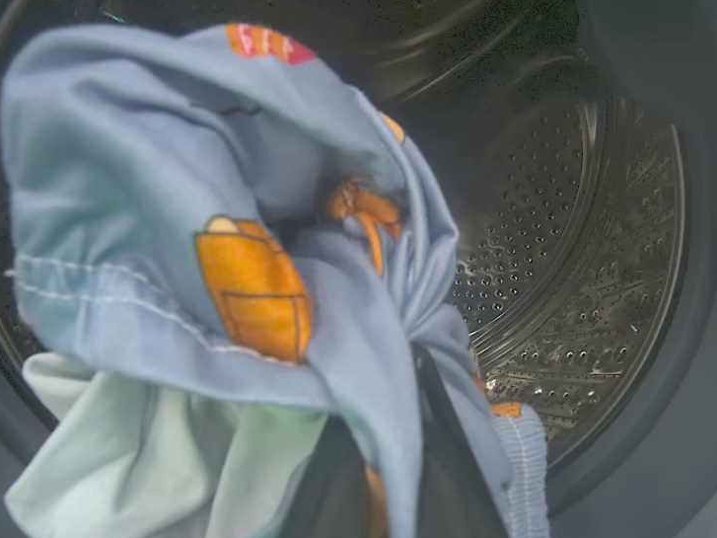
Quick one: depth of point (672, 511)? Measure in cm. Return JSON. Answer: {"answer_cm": 16.5}
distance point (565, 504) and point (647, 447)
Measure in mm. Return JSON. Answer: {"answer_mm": 57}
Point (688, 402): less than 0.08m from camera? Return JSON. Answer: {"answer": false}
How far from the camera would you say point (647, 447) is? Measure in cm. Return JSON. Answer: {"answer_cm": 18.2}
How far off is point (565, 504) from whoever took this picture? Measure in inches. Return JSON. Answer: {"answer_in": 8.6}
